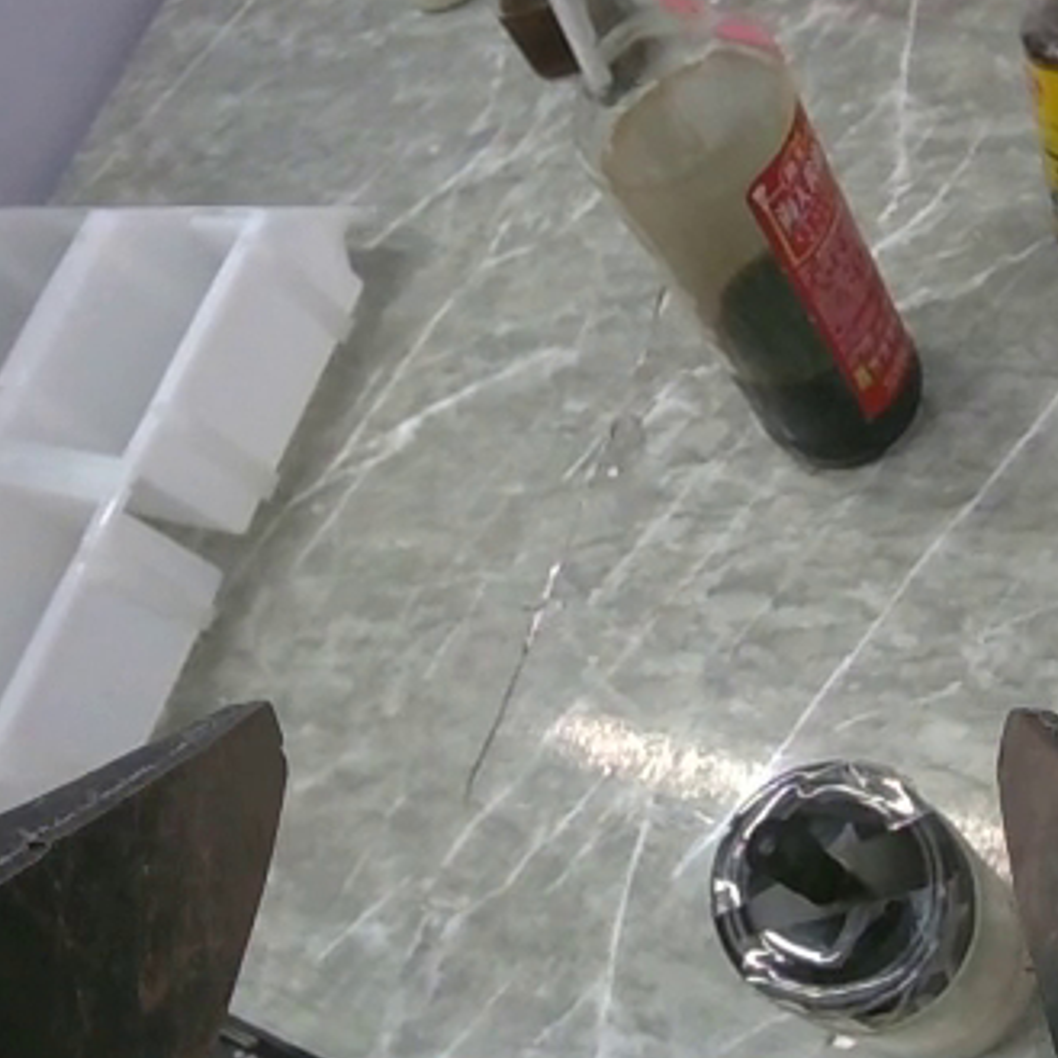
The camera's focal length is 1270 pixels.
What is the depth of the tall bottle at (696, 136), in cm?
35.3
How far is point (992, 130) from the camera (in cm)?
52.3
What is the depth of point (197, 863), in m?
0.12
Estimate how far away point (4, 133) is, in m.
0.85
